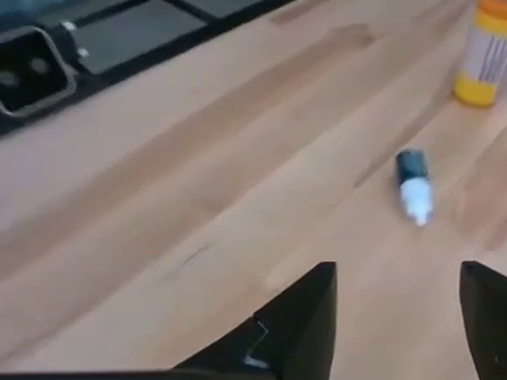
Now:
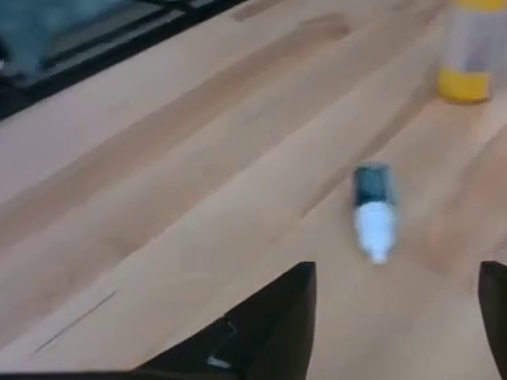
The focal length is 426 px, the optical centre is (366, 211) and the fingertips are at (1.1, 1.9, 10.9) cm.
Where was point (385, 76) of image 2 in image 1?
[408, 80]
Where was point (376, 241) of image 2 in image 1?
[418, 209]
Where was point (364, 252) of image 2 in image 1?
[408, 217]
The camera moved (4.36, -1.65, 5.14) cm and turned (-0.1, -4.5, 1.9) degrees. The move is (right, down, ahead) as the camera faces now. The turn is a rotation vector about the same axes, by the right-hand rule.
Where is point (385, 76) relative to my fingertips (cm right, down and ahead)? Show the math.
Same point in image 1: (408, 80)
Lens distortion: small
Without the rotation = (408, 80) rotated by (0.1, 4.5, -1.9) degrees = (438, 76)
Shift in x = 438 - 385 = 53 px
Pixels from centre = 438 - 366 = 72 px
Depth = (focal length * move right - pixels from centre * move ahead) / shift = (426 * 4.36 - 72 * 5.14) / 53 = (1857.36 - 370.08) / 53 = 1487.28 / 53 = 28.1 cm
Right of the camera = (x - centre x) * depth / focal length = (385 - 366) * 28.1 / 426 = 1.3 cm
Down from the camera = (y - centre y) * depth / focal length = (76 - 211) * 28.1 / 426 = -8.9 cm
Offset = (right, down, depth) - fingertips = (1.3, -8.9, 28.1) - (1.1, 1.9, 10.9) = (0.2, -10.8, 17.2) cm
Between the fingers? no
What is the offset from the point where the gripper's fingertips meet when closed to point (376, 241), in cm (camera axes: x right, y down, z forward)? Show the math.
Same point in image 1: (418, 209)
Lens distortion: small
Without the rotation = (418, 209) rotated by (0.1, 4.5, -1.9) degrees = (452, 206)
Shift in x = 452 - 376 = 76 px
Pixels from centre = 452 - 366 = 86 px
Depth = (focal length * move right - pixels from centre * move ahead) / shift = (426 * 4.36 - 86 * 5.14) / 76 = (1857.36 - 442.04) / 76 = 1415.32 / 76 = 18.6 cm
Right of the camera = (x - centre x) * depth / focal length = (376 - 366) * 18.6 / 426 = 0.4 cm
Down from the camera = (y - centre y) * depth / focal length = (241 - 211) * 18.6 / 426 = 1.3 cm
Offset = (right, down, depth) - fingertips = (0.4, 1.3, 18.6) - (1.1, 1.9, 10.9) = (-0.7, -0.6, 7.7) cm
Between the fingers? no
